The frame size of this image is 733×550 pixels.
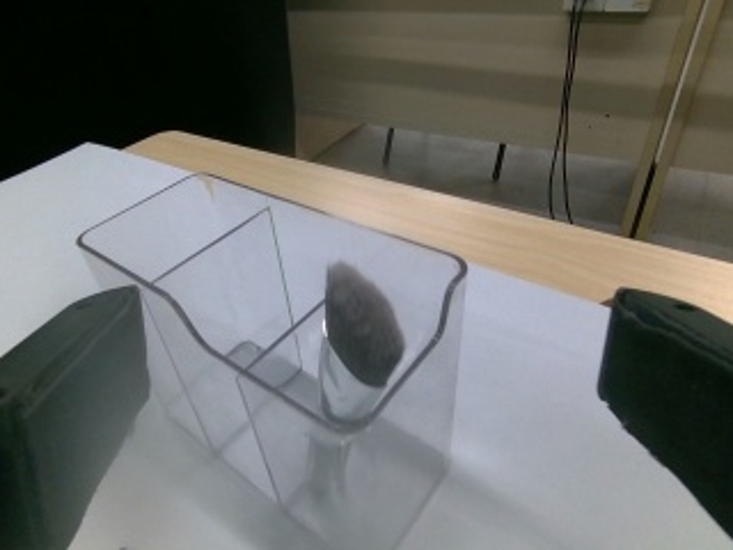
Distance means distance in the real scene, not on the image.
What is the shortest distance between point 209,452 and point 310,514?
0.212 ft

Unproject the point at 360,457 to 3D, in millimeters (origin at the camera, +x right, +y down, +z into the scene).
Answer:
(-2, 48, 130)

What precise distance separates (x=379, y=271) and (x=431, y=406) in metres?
0.048

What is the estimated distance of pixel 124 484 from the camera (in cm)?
20.4

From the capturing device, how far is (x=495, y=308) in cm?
27.6

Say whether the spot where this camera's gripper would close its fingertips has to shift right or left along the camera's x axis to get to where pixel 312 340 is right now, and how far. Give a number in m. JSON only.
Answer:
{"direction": "left", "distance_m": 0.019}

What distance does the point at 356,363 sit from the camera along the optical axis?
0.315ft

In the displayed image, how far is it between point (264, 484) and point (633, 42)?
50.22 inches

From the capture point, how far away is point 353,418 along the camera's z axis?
0.123 meters

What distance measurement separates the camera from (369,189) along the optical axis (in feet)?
1.437

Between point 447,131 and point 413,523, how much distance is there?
1.397m

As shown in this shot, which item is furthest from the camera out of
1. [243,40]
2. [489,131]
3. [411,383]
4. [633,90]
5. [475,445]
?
[489,131]

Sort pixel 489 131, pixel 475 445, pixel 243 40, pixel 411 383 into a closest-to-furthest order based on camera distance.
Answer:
pixel 411 383 → pixel 475 445 → pixel 243 40 → pixel 489 131

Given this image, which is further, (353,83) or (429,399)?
(353,83)

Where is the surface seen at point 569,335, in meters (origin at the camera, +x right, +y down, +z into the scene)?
(0.101, 0.030, 0.257)

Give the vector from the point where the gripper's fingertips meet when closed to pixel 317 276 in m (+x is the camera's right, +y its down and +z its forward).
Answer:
(-0.019, -0.006, 0.083)

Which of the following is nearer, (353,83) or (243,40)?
(243,40)

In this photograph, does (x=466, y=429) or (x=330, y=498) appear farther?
(x=466, y=429)

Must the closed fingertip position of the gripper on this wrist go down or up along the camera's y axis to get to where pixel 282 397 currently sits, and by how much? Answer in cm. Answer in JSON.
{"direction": "down", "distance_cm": 2.6}

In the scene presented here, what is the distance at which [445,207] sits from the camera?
404mm

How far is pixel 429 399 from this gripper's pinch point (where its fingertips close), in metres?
0.054

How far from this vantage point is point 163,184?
42.4 cm

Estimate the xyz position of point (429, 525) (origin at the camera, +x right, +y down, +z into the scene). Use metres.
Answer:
(0.023, 0.093, 0.186)

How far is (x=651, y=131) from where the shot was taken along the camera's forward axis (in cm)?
121.6

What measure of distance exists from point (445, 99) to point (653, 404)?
143.4 cm

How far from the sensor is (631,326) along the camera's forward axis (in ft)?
0.281

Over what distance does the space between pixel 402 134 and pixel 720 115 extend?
1184 mm
